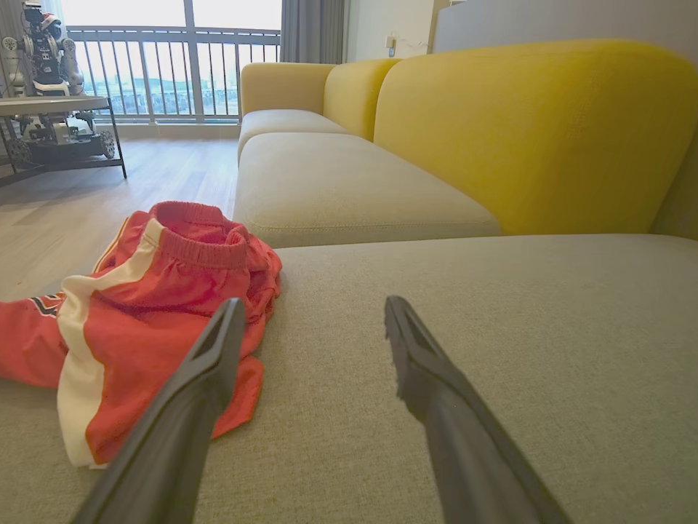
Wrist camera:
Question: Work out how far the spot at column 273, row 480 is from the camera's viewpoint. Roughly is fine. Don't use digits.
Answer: twenty centimetres

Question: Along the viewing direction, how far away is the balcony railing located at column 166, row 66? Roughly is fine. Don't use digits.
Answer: three hundred forty-four centimetres

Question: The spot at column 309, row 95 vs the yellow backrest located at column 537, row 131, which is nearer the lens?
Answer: the yellow backrest located at column 537, row 131

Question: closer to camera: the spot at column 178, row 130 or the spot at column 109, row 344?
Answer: the spot at column 109, row 344

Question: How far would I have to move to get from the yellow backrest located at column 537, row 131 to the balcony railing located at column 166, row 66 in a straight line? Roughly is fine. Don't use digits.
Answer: three hundred eighty-six centimetres

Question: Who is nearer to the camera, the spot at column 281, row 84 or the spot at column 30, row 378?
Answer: the spot at column 30, row 378

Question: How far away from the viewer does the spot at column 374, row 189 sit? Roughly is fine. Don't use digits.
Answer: eighty-two centimetres

